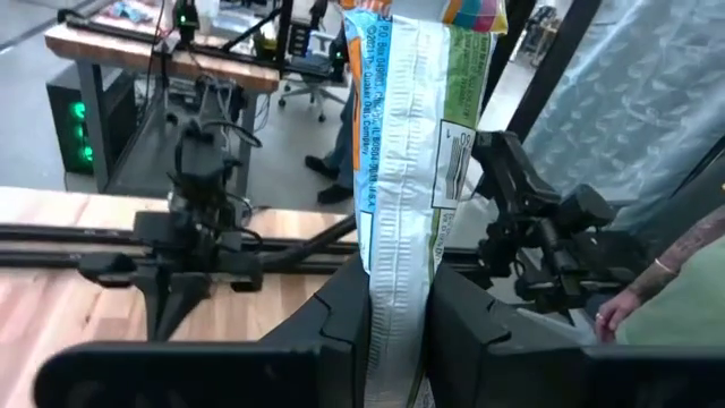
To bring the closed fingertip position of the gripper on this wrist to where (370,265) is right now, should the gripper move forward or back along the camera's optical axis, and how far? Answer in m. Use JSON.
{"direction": "back", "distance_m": 0.027}

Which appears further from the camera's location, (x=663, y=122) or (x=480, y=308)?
(x=663, y=122)

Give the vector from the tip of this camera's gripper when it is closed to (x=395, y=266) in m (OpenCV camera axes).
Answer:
(-0.003, -0.006, -0.027)

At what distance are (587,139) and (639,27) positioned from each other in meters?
0.69

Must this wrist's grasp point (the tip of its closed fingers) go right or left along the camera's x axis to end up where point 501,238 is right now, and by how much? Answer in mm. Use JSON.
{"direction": "right", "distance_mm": 276}

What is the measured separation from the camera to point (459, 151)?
0.272 feet

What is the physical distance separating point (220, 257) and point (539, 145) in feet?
8.89

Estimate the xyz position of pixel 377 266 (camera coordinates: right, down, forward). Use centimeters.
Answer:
(0.3, 1.3, 8.3)

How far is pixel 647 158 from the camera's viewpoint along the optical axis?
2.12 metres

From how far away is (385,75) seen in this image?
0.08m

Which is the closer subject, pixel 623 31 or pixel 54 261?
pixel 54 261

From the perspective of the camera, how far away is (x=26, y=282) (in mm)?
518

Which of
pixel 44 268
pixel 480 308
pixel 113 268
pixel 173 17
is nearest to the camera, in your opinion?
pixel 480 308

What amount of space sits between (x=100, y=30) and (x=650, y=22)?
2795 mm

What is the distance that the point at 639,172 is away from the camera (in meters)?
2.15

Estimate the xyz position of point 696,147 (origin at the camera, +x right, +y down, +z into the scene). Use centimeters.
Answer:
(174.6, -31.3, 191.5)

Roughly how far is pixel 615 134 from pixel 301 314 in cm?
274.9

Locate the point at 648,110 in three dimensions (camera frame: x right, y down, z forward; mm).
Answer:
(1653, -565, 2117)

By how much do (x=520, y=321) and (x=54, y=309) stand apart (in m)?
0.64

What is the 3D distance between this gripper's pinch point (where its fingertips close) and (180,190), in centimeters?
38.3

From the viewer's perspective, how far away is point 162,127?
2128 mm

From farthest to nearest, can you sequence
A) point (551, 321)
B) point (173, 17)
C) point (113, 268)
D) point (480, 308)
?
1. point (551, 321)
2. point (173, 17)
3. point (113, 268)
4. point (480, 308)

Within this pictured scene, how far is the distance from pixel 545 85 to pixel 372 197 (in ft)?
8.90

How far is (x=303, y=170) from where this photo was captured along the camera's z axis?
2.45 m

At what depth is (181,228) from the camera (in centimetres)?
37.8

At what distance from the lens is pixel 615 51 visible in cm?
226.5

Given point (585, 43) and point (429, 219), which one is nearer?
point (429, 219)
